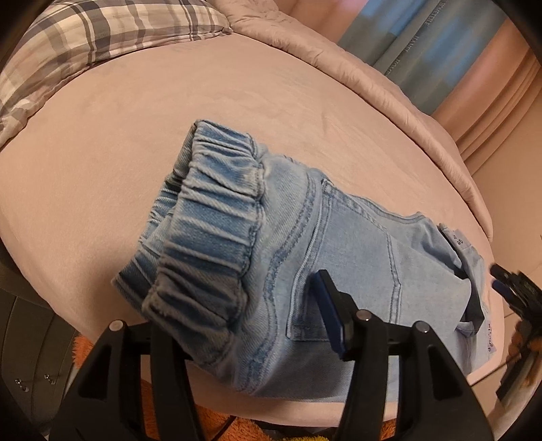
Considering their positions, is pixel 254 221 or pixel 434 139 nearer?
pixel 254 221

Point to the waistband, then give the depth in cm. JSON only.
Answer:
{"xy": [210, 217], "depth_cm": 8.1}

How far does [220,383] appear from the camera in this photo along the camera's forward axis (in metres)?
0.079

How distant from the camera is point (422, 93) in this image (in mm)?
873

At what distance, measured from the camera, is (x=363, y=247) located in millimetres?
148

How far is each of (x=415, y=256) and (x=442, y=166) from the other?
0.620 metres

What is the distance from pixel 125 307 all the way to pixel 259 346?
68 mm

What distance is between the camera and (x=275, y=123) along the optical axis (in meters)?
0.211

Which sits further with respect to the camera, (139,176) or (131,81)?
(131,81)

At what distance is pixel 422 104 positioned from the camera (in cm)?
92.5

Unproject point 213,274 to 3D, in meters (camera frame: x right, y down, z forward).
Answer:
(-0.022, 0.020, 0.076)

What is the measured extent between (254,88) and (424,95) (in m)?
1.361

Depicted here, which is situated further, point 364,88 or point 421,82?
point 421,82

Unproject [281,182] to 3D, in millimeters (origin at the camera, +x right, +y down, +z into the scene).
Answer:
(6, -21, 107)

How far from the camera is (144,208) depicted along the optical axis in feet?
0.351

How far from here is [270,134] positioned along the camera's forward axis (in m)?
0.195

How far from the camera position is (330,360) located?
0.093 meters

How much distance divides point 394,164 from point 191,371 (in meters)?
0.391
